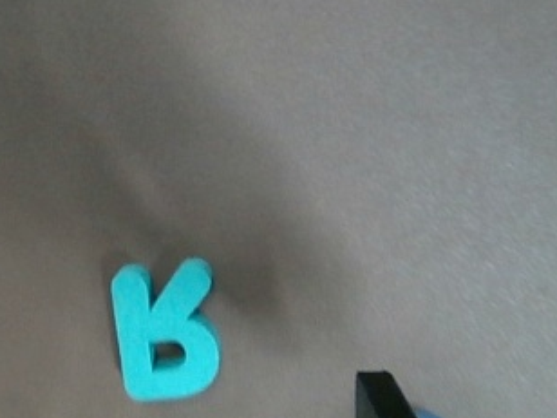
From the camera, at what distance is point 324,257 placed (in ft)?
0.614

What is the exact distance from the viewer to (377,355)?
193mm

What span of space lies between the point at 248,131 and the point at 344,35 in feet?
0.113

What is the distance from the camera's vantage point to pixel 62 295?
184 millimetres

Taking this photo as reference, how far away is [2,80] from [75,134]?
24 millimetres

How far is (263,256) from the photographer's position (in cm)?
18.6

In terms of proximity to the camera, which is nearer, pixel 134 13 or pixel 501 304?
pixel 134 13

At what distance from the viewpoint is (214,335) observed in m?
0.182

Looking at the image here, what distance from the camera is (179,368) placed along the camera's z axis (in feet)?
0.596

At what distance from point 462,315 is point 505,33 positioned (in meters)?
0.073

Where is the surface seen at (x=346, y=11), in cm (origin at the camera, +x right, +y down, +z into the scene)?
(1.7, -5.0, 17.6)

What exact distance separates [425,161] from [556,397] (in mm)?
71

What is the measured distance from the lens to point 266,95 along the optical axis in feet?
0.585

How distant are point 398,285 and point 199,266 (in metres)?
0.052

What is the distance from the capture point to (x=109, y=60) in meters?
0.174

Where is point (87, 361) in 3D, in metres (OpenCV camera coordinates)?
(-0.051, 0.040, 0.188)

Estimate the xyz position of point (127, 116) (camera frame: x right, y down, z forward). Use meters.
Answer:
(-0.039, -0.024, 0.177)

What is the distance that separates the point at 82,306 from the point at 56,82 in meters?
0.060

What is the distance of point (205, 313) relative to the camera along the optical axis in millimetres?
188
